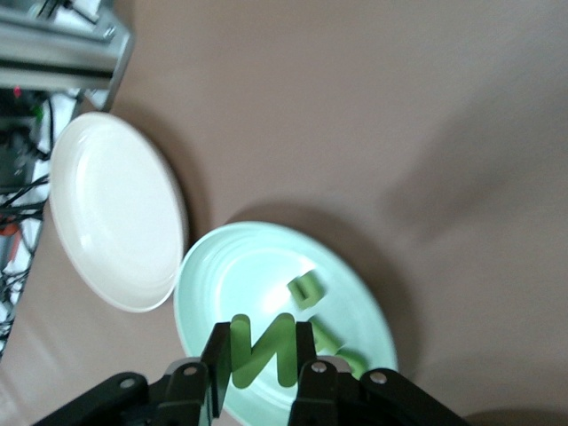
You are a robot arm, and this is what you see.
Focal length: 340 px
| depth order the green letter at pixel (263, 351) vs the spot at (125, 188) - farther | the spot at (125, 188) |
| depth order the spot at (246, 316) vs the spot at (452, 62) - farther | the spot at (452, 62) |
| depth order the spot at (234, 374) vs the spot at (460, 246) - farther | the spot at (460, 246) |
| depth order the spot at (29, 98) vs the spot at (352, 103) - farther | the spot at (29, 98) |
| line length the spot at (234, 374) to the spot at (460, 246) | 6.1 inches |
